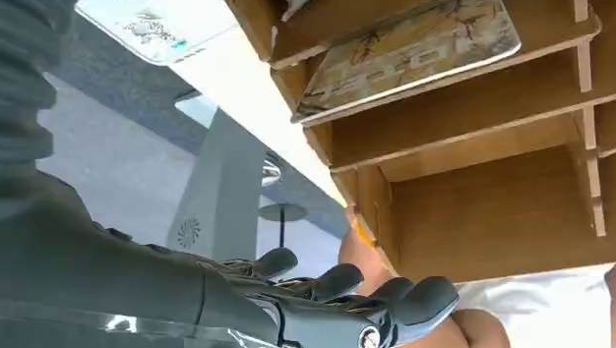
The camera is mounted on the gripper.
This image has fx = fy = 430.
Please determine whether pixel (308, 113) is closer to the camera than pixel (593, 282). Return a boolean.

true

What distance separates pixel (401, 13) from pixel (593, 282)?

Measured in 3D, the distance from pixel (401, 13) to pixel (593, 282) is 81.2 cm.

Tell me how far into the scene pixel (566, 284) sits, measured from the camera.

Measured from the camera, pixel (566, 284) is 68.9 cm away.

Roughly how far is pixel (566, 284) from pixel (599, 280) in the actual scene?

The estimated distance from pixel (599, 280) to pixel (566, 284) is 12.0 cm.

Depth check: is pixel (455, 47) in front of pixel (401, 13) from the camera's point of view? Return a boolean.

true

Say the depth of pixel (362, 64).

By my estimate, pixel (362, 64) is 11.8 cm from the camera.

